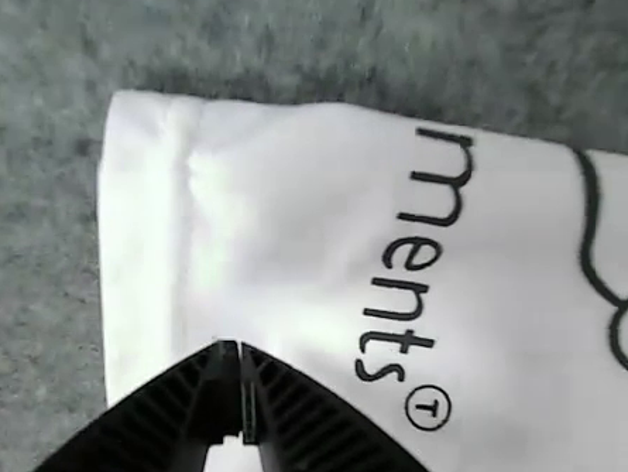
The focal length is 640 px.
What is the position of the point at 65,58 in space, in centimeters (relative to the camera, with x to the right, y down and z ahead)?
(-5.0, -3.6, 12.8)

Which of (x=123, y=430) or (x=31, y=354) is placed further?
(x=31, y=354)

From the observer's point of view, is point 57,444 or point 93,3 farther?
point 57,444

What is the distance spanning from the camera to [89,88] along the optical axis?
0.428ft

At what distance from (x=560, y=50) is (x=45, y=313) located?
12.6 centimetres

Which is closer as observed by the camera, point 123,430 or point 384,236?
point 123,430

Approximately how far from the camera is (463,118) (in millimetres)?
139

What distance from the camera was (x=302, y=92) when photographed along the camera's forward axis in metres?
0.134

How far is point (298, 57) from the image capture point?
13.1 cm

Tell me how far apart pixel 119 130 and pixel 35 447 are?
8.6 centimetres

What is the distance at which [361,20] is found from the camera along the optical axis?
0.425 feet

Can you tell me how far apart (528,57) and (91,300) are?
10.8 centimetres

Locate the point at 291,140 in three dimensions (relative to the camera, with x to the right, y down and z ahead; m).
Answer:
(-0.005, -0.020, 0.135)

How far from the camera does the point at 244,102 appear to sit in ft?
0.445

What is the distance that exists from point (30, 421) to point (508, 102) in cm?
13.5

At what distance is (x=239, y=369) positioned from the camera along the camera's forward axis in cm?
11.8

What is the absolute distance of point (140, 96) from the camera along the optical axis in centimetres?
13.2
